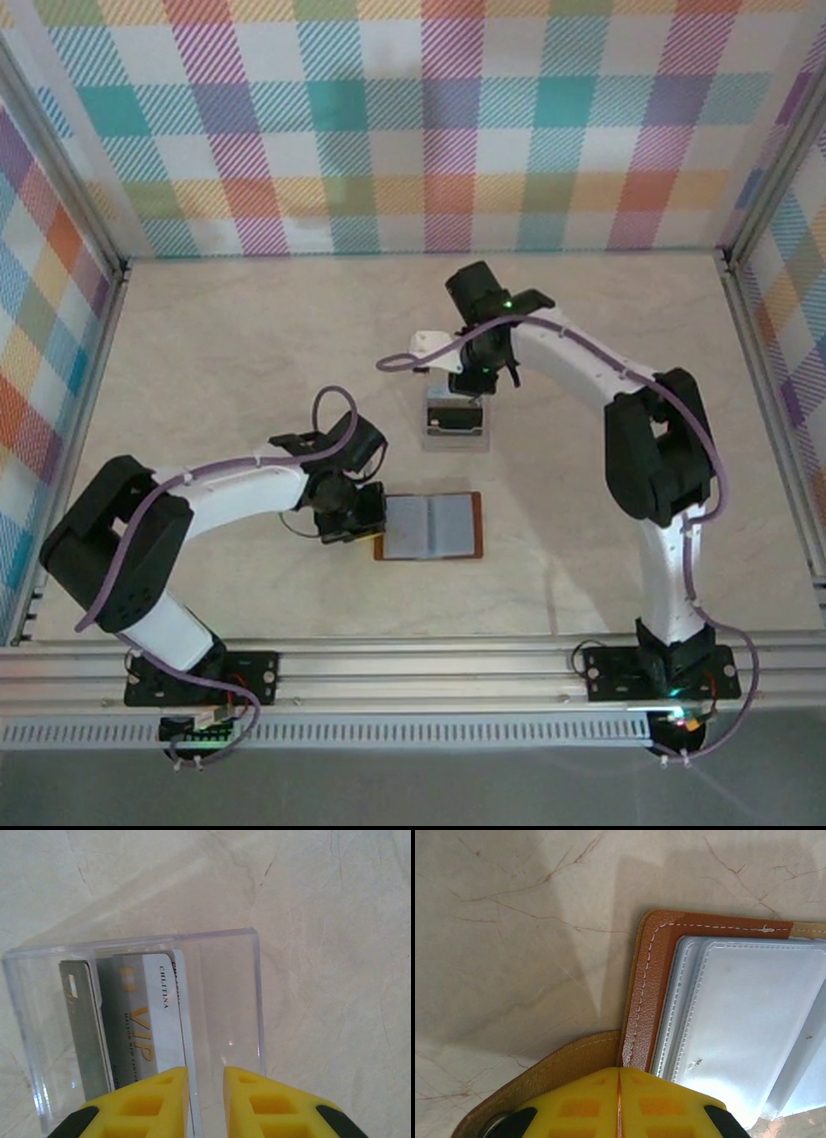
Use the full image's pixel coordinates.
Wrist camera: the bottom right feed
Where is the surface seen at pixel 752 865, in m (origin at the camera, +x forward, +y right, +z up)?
(0.077, 0.042, 0.037)

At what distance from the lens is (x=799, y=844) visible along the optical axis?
7.9 centimetres

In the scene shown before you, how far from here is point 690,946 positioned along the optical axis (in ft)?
0.241

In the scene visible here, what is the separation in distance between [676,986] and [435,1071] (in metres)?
0.076

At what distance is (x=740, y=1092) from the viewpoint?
0.112m

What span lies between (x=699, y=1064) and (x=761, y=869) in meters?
0.070

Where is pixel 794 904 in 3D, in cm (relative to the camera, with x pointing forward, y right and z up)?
(8.9, 6.4, 2.9)

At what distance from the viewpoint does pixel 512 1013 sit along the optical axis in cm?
7.3

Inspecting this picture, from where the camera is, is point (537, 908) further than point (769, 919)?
No

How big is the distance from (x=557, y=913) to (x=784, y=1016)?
0.092 metres

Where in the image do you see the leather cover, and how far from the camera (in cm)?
(649, 978), 7.7 cm

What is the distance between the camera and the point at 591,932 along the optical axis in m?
0.070

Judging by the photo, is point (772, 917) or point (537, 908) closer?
point (537, 908)

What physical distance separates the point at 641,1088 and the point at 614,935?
0.045 m

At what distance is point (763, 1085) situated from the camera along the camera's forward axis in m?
0.116

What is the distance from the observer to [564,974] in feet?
0.239

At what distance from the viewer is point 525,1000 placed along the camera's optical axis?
0.238 ft
